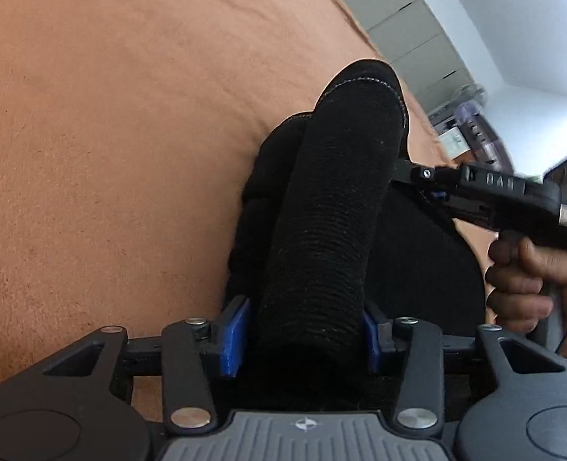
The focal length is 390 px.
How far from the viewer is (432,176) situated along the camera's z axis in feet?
0.93

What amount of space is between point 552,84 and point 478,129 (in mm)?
1361

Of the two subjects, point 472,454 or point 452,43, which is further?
point 452,43

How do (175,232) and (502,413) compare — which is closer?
(502,413)

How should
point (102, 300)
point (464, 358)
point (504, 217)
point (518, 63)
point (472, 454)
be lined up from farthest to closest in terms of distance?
point (518, 63)
point (504, 217)
point (102, 300)
point (464, 358)
point (472, 454)

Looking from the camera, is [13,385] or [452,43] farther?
[452,43]

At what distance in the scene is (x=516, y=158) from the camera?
3.23 meters

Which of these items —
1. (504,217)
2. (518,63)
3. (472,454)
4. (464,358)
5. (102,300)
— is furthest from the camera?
(518,63)

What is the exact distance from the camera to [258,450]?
0.207 feet

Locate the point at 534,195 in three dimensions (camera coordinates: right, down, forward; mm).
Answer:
(192, -27, 255)

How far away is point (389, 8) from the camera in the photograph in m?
3.70

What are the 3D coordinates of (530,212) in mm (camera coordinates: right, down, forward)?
(194, -14, 265)

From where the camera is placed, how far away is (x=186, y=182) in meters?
0.20

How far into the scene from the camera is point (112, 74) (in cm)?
19.1

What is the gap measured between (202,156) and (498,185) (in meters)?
0.21

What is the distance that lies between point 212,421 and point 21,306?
8.7 cm

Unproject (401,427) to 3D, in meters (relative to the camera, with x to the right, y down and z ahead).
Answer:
(0.022, 0.039, 0.067)

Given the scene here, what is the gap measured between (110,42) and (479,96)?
4721 millimetres

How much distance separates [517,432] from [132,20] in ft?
0.93

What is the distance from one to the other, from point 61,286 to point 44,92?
9.2 centimetres

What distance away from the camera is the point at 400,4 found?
12.037 feet

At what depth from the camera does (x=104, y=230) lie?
0.15 meters

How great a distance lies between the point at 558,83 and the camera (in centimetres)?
314.9
